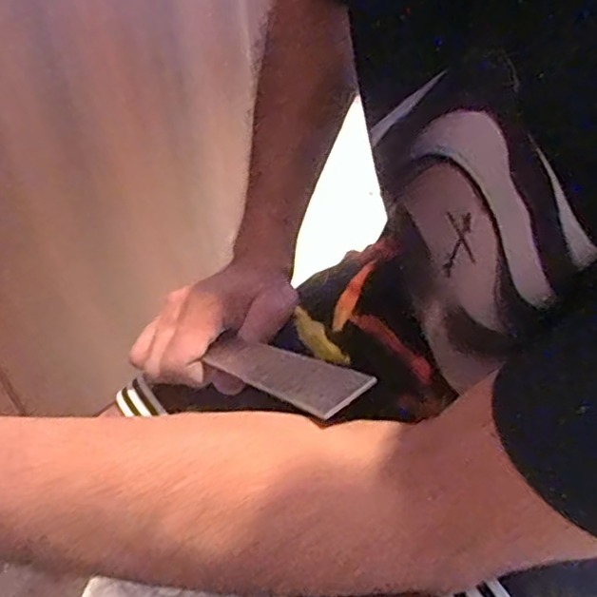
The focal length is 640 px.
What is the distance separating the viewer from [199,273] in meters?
1.068

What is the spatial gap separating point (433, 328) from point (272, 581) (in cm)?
18.6

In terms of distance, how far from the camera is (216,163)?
1.056 m

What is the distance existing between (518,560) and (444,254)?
16.5cm

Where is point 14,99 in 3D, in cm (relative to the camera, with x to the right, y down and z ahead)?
(-25.3, -17.7, 56.9)

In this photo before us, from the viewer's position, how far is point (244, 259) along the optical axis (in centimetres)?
50.1

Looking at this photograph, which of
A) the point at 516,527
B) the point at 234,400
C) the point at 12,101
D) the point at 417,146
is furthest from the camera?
the point at 12,101

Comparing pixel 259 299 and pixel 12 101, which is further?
pixel 12 101

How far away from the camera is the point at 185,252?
3.362ft

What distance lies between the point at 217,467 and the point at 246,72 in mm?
929

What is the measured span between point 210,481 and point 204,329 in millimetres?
201

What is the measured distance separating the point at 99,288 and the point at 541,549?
647 millimetres

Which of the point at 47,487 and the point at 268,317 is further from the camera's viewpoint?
the point at 268,317

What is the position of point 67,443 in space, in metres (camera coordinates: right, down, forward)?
(-0.090, 0.057, 0.251)

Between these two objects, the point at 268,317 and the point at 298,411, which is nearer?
the point at 298,411

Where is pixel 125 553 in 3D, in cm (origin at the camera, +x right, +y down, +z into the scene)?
(-6.4, 9.5, 23.8)

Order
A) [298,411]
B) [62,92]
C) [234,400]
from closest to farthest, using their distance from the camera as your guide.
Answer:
1. [298,411]
2. [234,400]
3. [62,92]

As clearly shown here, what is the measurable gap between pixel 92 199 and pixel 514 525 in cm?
63.3

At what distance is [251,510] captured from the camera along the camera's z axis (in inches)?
9.11

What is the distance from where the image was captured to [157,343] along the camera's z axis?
1.463ft

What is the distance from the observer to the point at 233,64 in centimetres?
104.2

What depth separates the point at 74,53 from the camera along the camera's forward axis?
0.638m

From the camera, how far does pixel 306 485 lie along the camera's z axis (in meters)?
0.234
